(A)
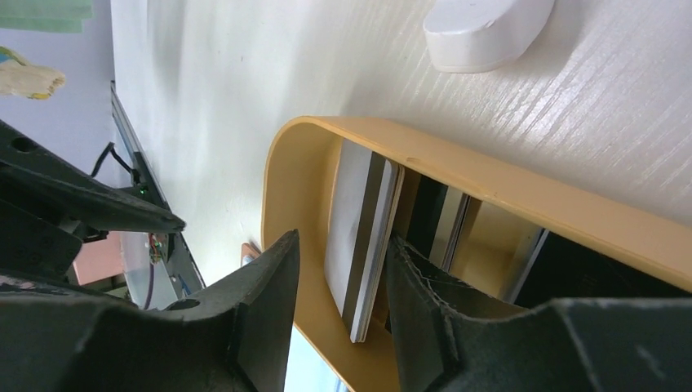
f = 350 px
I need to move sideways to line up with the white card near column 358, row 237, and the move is 0.3 inches right.
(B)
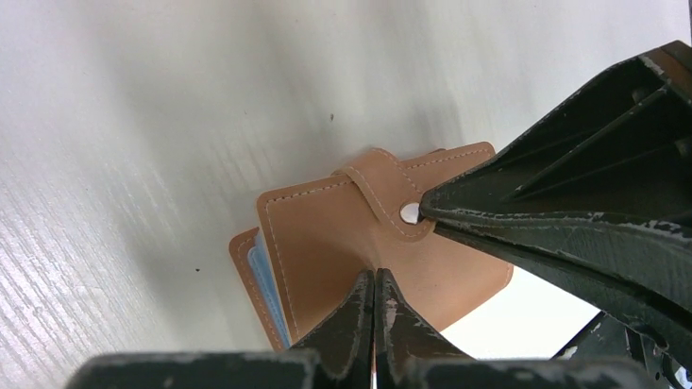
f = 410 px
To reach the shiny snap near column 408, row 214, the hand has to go right.
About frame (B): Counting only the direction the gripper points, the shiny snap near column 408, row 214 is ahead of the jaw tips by 0.8 inches.
